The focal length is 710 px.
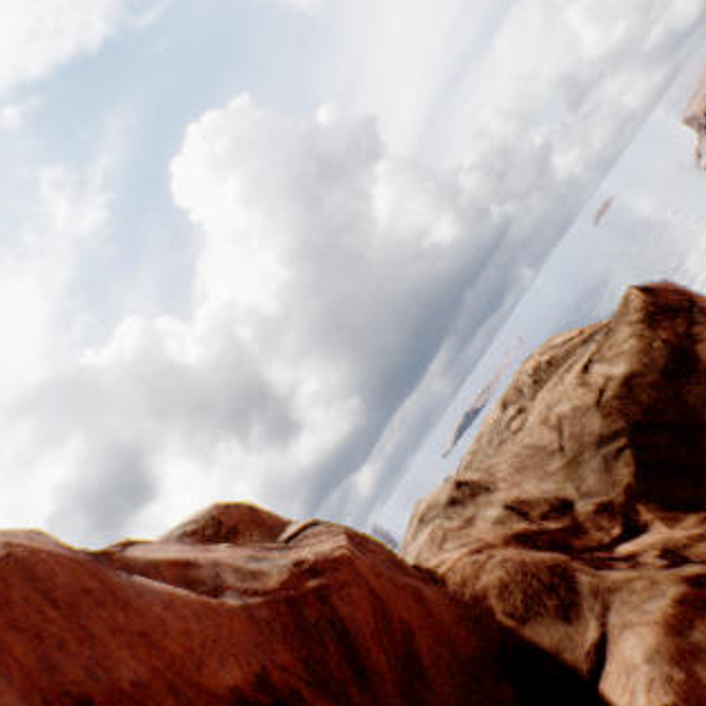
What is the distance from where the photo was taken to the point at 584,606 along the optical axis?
25.1ft

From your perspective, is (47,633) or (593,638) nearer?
(47,633)

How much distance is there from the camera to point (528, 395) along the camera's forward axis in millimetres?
16726

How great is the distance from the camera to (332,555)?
840cm

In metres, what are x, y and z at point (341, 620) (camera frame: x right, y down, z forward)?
(-0.10, 2.48, 7.00)

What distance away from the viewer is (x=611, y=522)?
10.4m

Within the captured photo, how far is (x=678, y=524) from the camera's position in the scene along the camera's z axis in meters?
9.67

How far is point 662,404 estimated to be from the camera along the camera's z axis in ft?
36.1

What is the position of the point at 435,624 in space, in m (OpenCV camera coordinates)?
(0.89, 2.89, 8.04)

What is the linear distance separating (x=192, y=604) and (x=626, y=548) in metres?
5.77

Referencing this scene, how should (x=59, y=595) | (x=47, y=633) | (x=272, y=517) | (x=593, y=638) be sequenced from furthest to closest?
(x=272, y=517)
(x=593, y=638)
(x=59, y=595)
(x=47, y=633)

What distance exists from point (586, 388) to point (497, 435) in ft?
15.0

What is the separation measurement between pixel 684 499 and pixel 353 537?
4605mm

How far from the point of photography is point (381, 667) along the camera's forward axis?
6916 millimetres

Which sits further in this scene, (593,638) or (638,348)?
(638,348)

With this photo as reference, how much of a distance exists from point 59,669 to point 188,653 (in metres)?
1.32

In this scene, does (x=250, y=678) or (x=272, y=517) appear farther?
(x=272, y=517)

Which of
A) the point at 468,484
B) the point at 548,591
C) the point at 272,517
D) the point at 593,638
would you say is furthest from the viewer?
the point at 468,484

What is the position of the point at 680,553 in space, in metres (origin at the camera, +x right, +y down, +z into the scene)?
(3.89, 2.33, 8.77)

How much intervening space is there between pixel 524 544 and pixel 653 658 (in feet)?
13.2

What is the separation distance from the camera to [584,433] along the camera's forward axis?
471 inches

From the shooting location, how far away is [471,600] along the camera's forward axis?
862 centimetres

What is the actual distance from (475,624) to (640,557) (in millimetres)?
2265
